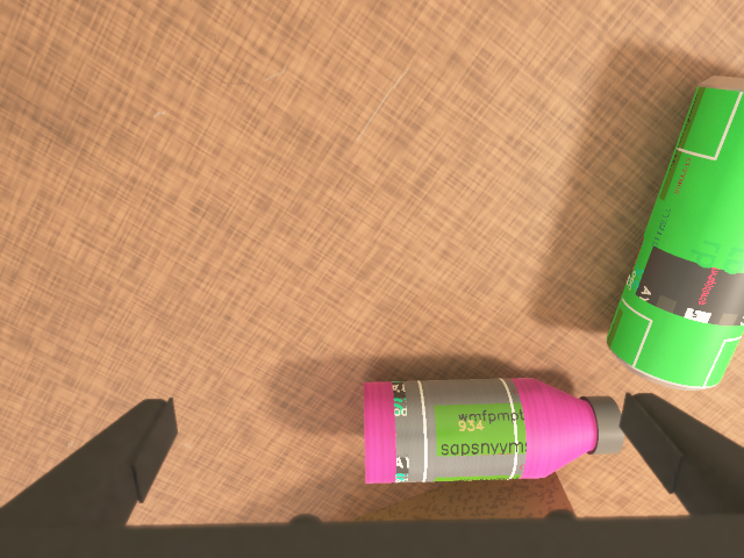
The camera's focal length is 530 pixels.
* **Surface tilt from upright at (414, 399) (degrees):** 15 deg
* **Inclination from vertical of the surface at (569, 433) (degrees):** 51 deg
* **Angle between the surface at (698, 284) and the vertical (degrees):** 58 deg
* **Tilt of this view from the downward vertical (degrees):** 23 deg
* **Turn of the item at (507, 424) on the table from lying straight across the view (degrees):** 1 deg
